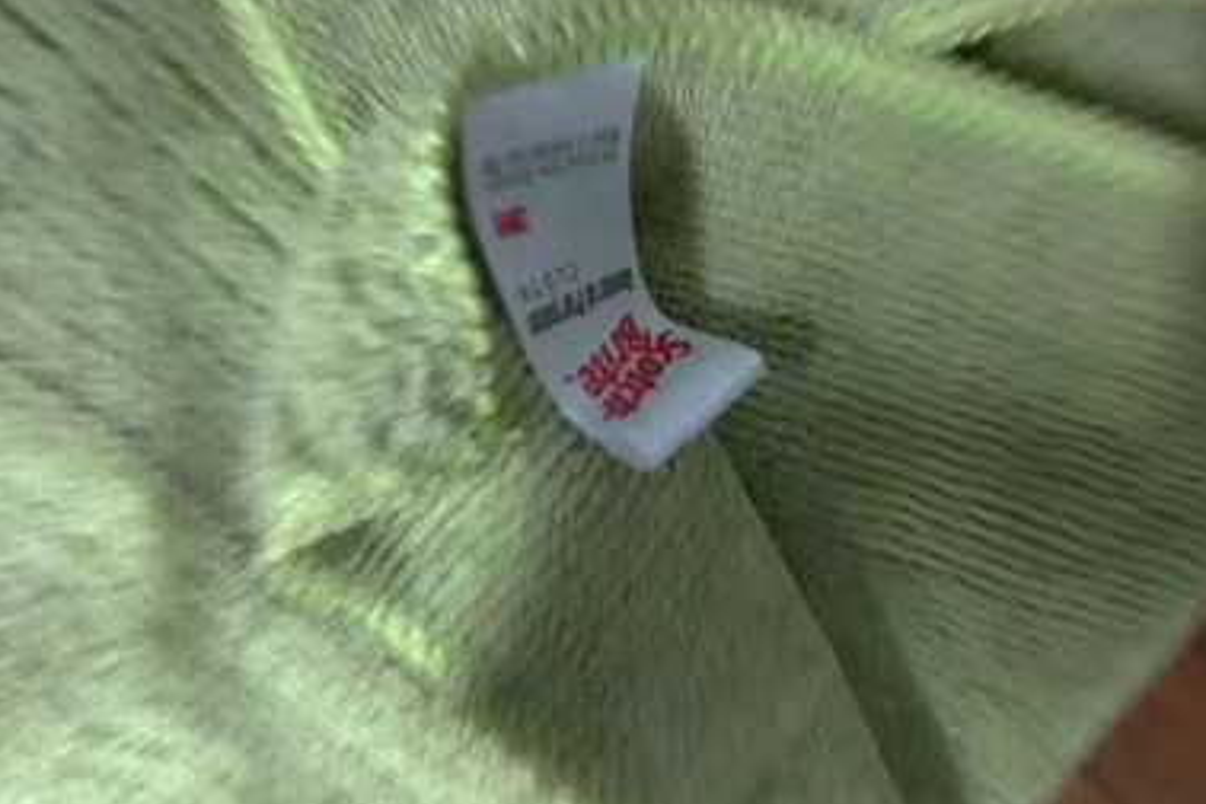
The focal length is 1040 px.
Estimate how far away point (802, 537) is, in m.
0.137
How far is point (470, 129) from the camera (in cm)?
10.8
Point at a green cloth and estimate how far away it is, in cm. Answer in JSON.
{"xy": [183, 579], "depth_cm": 12.9}
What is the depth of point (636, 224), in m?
0.122
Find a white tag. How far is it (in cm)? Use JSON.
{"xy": [646, 378], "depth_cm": 11.5}
